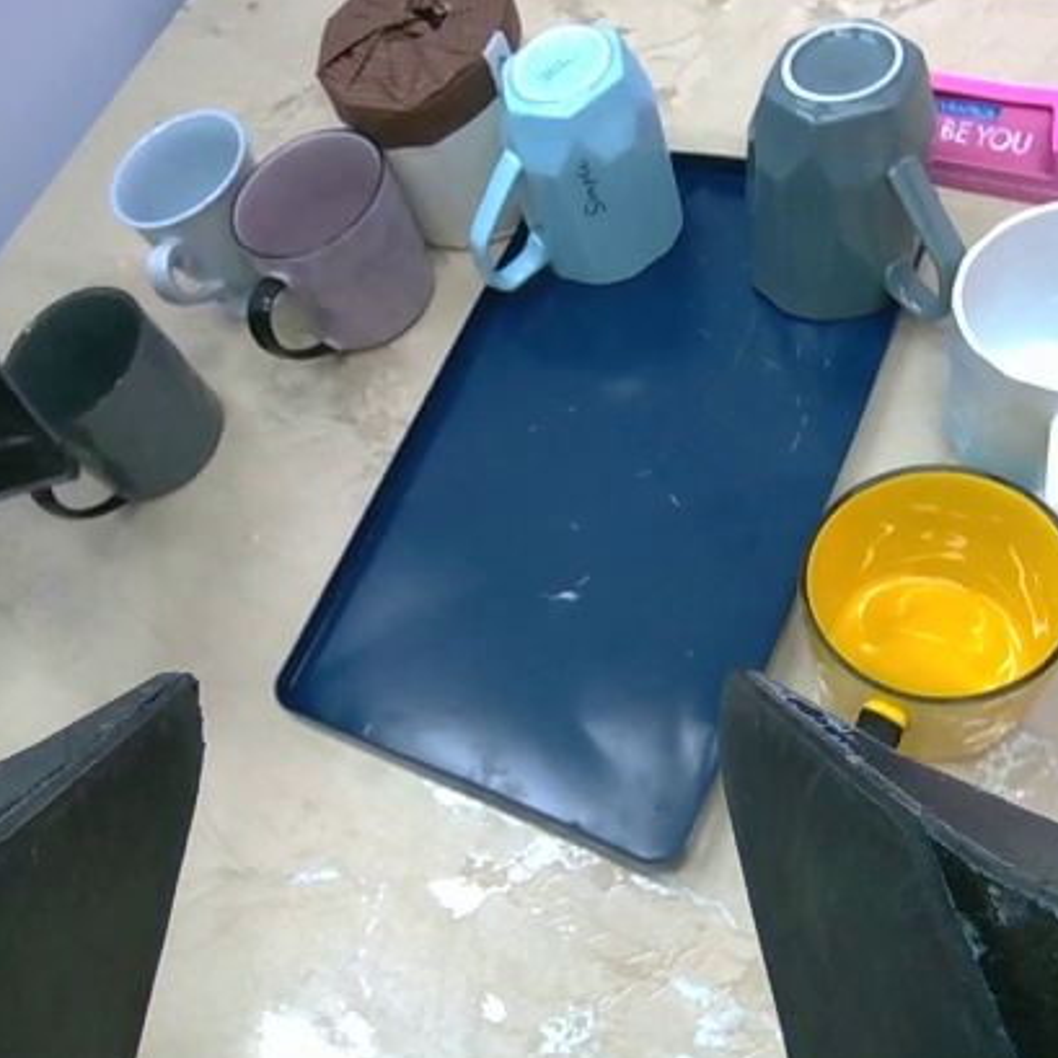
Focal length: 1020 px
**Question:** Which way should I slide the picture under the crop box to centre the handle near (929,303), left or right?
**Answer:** left

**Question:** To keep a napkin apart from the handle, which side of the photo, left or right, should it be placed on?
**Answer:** left

